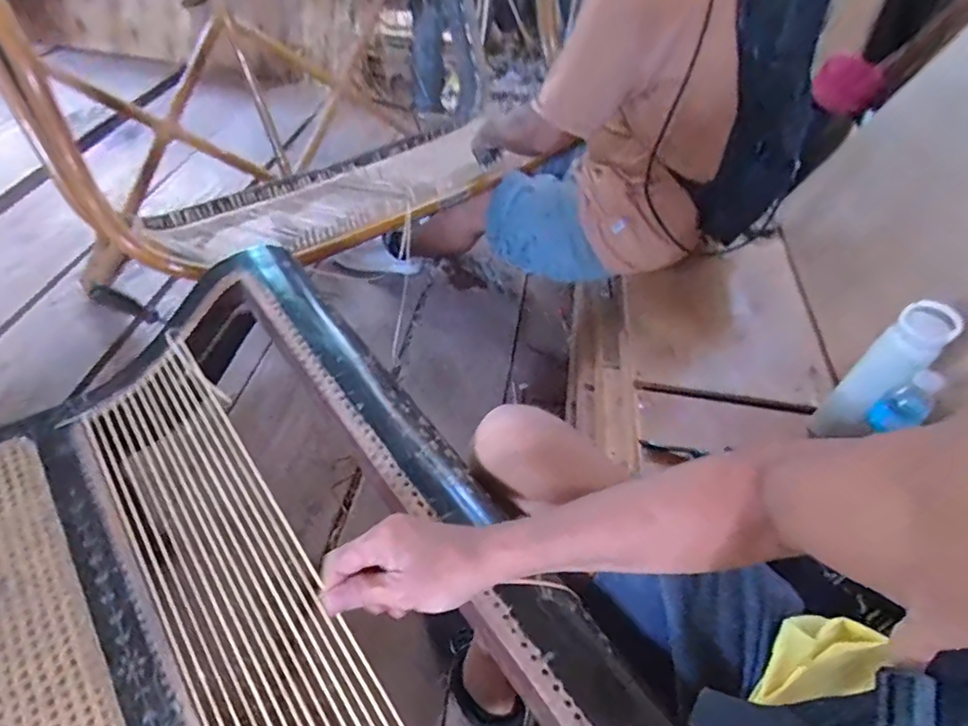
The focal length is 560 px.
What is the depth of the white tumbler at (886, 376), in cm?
77.2
